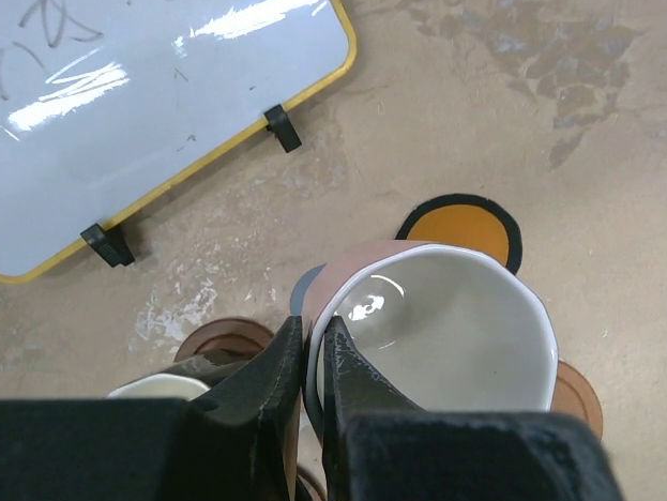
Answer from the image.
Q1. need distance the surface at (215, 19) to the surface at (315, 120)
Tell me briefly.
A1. Around 9.3 centimetres, point to point.

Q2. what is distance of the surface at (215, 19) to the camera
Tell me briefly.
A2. About 25.7 centimetres from the camera.

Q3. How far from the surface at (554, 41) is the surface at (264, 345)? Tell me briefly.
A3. 30.9 centimetres

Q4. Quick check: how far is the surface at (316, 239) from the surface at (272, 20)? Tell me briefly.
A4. About 14.7 centimetres apart.

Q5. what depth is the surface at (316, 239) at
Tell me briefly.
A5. Roughly 30.9 centimetres from the viewpoint.

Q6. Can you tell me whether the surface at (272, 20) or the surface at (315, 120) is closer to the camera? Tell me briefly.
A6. Going with the surface at (272, 20).

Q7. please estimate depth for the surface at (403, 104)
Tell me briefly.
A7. Around 31.0 centimetres.

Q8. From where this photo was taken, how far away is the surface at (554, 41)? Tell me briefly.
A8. About 30.5 centimetres.

